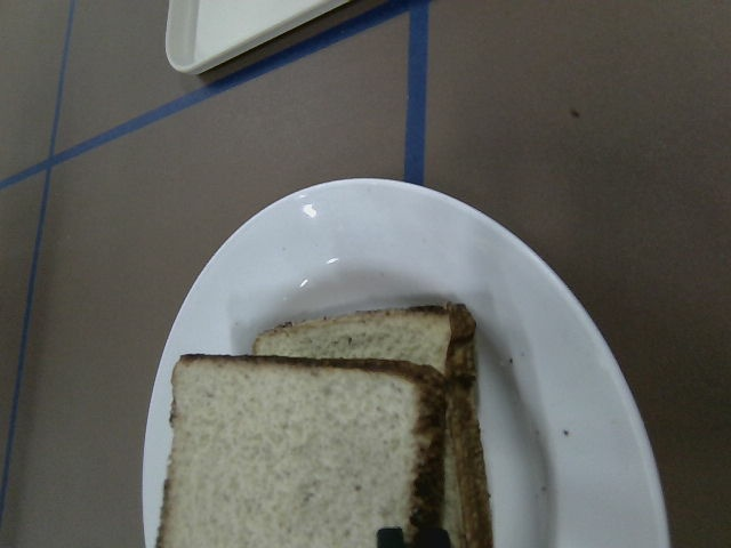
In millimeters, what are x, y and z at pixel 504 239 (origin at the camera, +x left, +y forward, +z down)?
(-42, 161, -10)

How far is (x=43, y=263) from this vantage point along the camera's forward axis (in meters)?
0.469

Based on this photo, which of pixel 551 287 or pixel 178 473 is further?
pixel 178 473

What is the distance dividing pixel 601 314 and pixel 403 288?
0.223 ft

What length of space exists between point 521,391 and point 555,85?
0.114 metres

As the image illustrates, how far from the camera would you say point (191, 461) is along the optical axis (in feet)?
0.713

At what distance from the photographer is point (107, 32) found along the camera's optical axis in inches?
18.31

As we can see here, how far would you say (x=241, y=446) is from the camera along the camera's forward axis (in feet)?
0.660

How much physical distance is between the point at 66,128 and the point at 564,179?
1.546ft

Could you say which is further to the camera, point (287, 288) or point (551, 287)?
point (287, 288)

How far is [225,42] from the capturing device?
1.109 feet

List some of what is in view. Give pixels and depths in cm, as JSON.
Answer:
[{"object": "bread", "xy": [297, 457], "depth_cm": 18.3}]

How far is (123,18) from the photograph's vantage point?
0.449 meters

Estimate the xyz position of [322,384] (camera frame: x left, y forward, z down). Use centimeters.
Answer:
(1.5, 18.2, 3.9)

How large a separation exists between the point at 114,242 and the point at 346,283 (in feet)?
0.834

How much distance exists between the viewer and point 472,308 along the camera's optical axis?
174mm

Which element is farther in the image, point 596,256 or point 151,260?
point 151,260

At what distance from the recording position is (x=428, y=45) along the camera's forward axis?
23.7 cm
